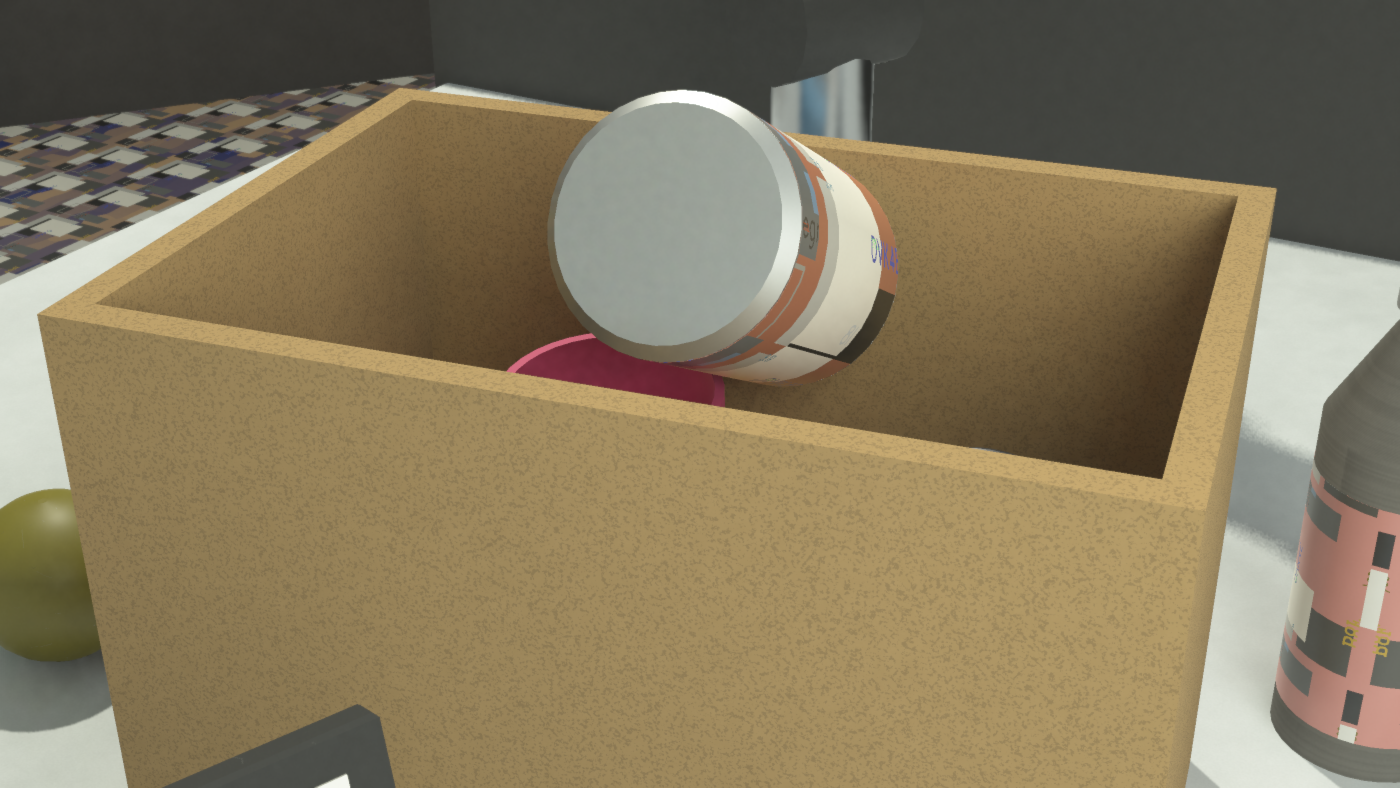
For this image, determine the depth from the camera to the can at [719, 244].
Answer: 48.3 cm.
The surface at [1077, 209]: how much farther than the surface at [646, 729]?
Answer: 9.8 cm.
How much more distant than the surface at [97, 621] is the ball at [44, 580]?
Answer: 15.1 cm.
